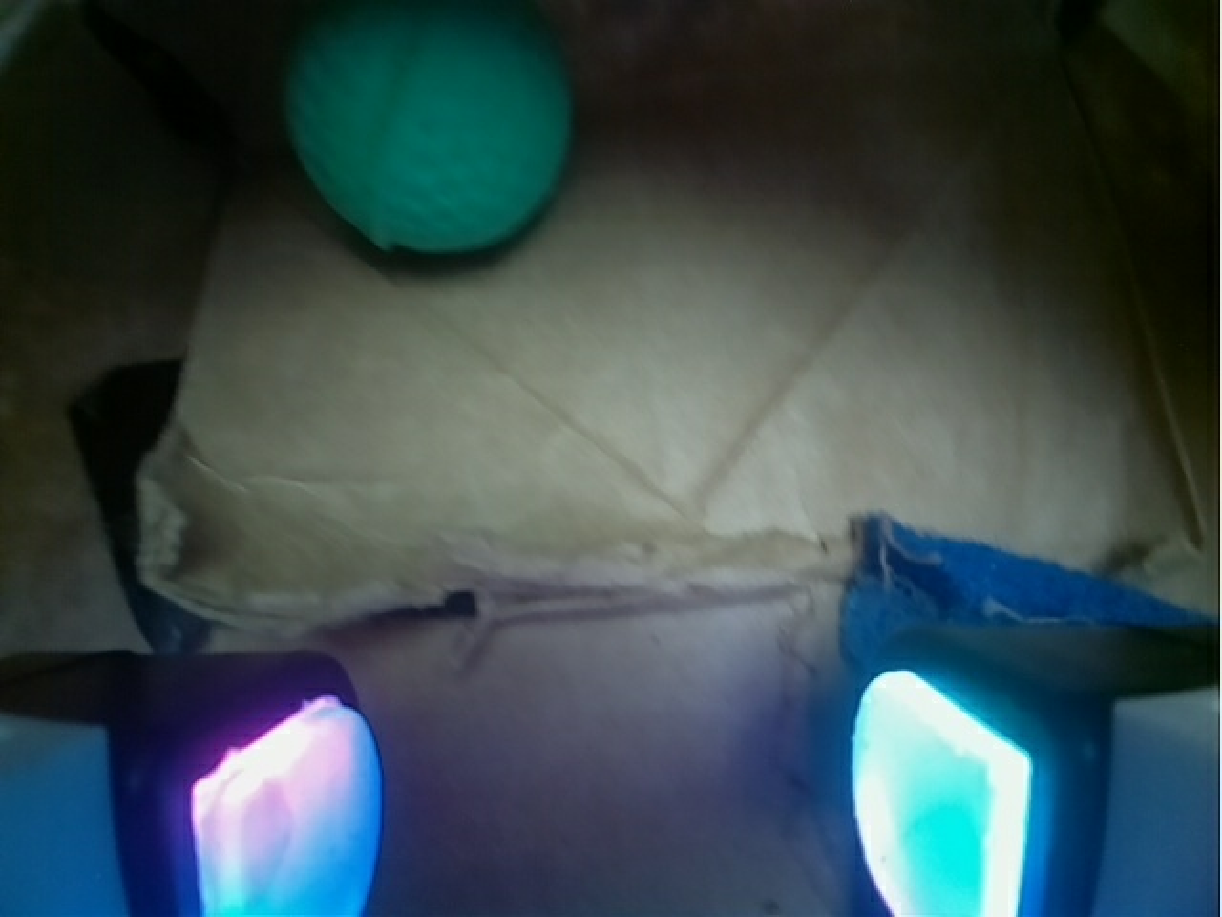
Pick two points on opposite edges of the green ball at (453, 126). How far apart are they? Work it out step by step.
True span ≈ 4.1 cm
Edges: (289, 126), (569, 126)
Span in pixels = 569 - 289 = 280 px
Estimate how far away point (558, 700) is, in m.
0.093
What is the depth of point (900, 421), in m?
0.094
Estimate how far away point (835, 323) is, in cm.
9.7
